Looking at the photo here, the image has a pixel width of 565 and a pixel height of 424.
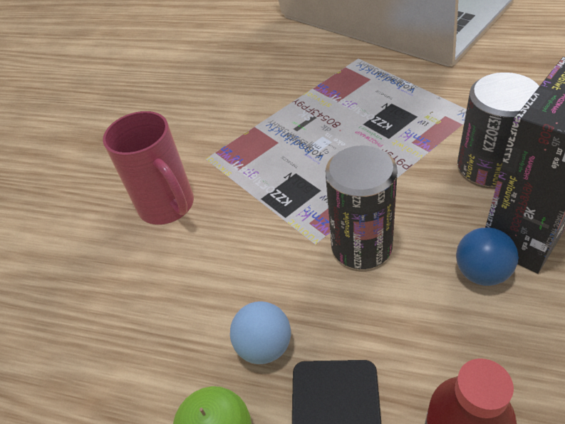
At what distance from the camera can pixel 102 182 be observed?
69.4 centimetres

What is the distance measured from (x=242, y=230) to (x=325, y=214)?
0.099m

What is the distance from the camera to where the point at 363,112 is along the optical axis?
72.4cm

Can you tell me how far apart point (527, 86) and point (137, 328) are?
0.476m

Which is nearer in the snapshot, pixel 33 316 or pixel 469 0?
pixel 33 316

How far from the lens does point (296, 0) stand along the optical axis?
2.832ft

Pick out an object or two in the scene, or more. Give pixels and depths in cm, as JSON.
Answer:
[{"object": "can", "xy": [491, 124], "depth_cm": 54.3}, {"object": "laptop", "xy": [403, 22], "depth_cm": 75.6}, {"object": "mug", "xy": [149, 166], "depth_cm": 56.4}]

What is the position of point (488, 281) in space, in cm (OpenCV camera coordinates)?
(19.5, 6.5, 49.7)

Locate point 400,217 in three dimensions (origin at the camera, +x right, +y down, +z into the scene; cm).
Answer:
(13.4, 0.6, 59.5)

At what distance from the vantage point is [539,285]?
20.41 inches

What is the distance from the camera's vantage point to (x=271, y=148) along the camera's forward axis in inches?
27.48

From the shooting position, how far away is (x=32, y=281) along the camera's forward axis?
59.7cm

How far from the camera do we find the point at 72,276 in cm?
59.5

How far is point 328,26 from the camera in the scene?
86.5 centimetres

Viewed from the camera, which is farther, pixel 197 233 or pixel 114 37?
pixel 114 37

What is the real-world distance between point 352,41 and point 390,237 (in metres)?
0.432

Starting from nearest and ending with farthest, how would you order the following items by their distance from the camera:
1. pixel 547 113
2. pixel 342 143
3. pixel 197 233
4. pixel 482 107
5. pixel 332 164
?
pixel 547 113 → pixel 332 164 → pixel 482 107 → pixel 197 233 → pixel 342 143

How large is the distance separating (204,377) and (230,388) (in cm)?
2.8
